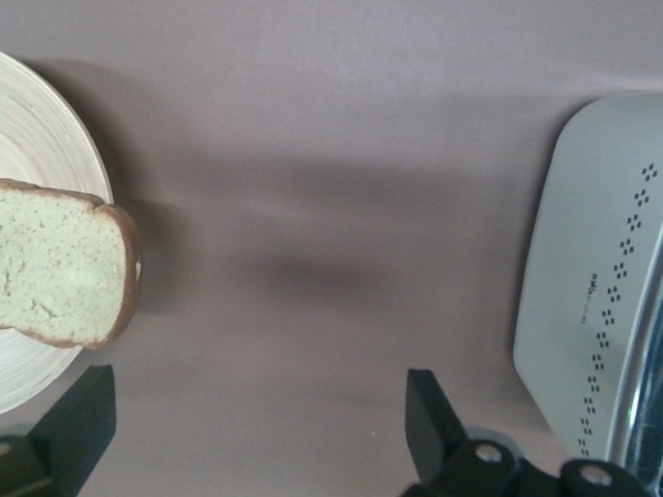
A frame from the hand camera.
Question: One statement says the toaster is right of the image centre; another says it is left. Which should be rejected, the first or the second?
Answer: the second

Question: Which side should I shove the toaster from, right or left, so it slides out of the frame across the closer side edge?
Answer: left

